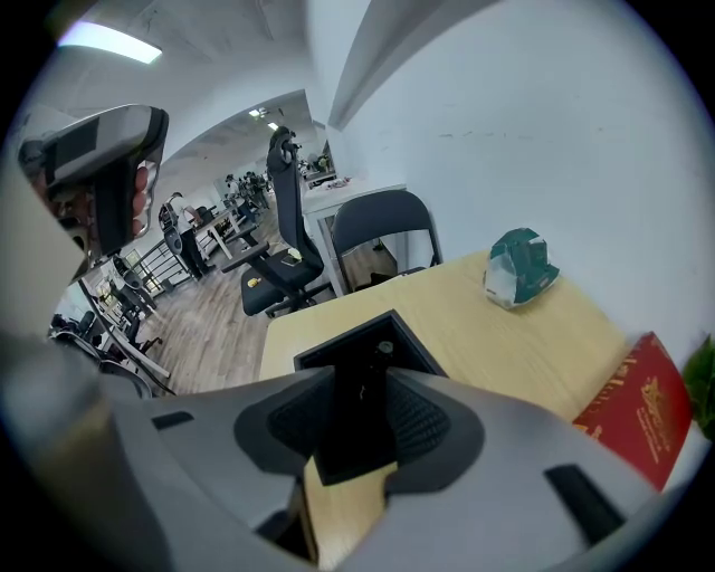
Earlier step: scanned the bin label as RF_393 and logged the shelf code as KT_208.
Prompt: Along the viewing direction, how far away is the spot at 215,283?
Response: 2.31 m

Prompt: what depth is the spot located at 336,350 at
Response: 0.12 m

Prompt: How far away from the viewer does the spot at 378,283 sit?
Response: 0.80 m

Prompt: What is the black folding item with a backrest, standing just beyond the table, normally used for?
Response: Sitting on

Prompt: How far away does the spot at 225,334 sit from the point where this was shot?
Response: 1.42 m

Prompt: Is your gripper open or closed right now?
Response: It looks open

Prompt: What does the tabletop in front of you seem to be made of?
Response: It seems to be made of light-coloured wood or a wood-look laminate.

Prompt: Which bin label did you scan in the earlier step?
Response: RF_393

